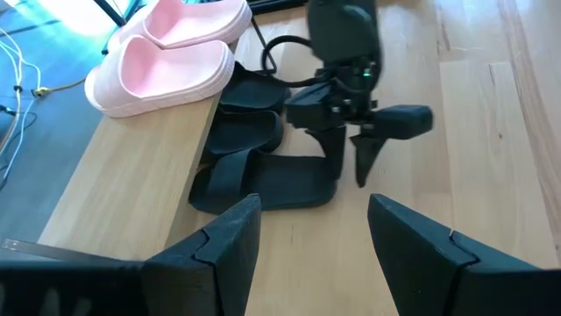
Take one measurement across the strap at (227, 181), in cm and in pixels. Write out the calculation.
Physical span ~ 8.7 cm
Edges: (224, 203), (232, 153)
Apparent span = sqrt((232 - 224)**2 + (203 - 153)**2) = 51 px
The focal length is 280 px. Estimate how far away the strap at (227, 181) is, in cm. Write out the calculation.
Depth = focal length * physical span / apparent span = 280 * 8.7 / 51 = 47.8 cm
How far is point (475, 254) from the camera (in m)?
0.063
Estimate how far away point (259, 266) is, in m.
0.398
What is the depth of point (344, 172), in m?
0.427
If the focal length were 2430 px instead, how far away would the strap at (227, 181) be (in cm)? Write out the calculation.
Depth = focal length * physical span / apparent span = 2430 * 8.7 / 51 = 414.5 cm
